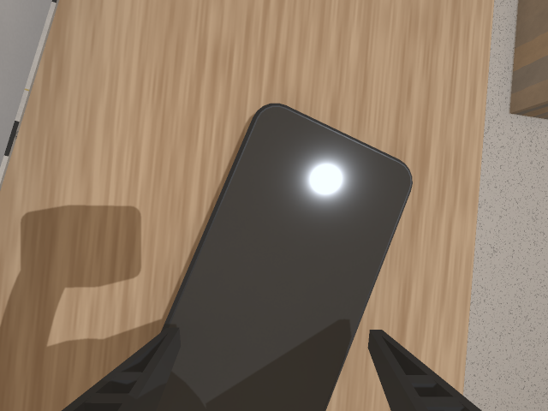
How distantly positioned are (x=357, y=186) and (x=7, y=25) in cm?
12.6

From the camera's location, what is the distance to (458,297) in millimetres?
129

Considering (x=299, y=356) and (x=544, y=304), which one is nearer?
(x=299, y=356)

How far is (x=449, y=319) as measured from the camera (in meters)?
0.13

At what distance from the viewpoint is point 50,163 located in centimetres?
10.6

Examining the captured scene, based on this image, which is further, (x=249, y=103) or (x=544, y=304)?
(x=544, y=304)

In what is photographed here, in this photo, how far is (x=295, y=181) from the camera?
110 millimetres

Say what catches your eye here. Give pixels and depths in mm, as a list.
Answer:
- phone (283,268): 109 mm

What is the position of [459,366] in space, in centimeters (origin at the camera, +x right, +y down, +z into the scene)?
(8.1, 7.1, 12.9)

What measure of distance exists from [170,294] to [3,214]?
0.210 feet

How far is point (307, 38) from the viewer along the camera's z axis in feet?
0.39

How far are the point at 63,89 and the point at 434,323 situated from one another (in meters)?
0.17

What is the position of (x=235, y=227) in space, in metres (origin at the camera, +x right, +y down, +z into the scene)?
(-0.014, 0.008, 0.107)

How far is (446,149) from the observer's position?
12.9 centimetres

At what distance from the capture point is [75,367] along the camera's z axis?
10.7 centimetres

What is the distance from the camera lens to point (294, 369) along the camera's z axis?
11.0cm

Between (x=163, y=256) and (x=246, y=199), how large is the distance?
38 millimetres
